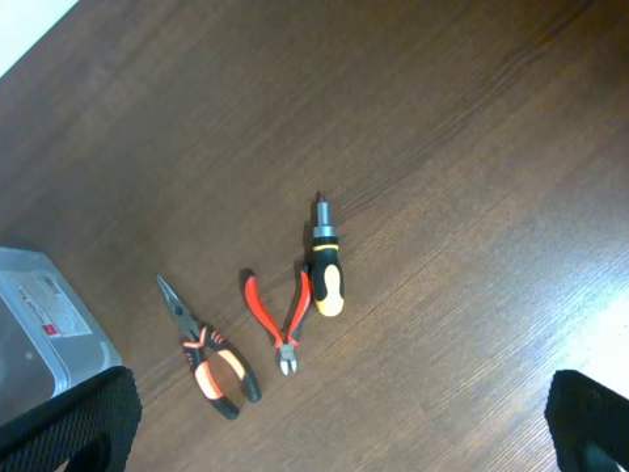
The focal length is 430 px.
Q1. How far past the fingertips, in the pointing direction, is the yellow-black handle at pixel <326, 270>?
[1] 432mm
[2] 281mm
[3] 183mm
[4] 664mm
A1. 2

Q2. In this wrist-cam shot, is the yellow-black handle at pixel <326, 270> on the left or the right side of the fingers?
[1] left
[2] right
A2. 1

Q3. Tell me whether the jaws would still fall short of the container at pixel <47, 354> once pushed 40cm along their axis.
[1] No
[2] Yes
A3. 1

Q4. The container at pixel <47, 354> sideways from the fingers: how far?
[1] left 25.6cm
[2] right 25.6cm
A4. 1

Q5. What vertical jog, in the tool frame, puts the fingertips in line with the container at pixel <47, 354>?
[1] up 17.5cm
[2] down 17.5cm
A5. 2

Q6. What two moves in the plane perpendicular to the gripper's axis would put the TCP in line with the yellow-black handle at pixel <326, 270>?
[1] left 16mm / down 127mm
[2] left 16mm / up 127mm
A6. 1

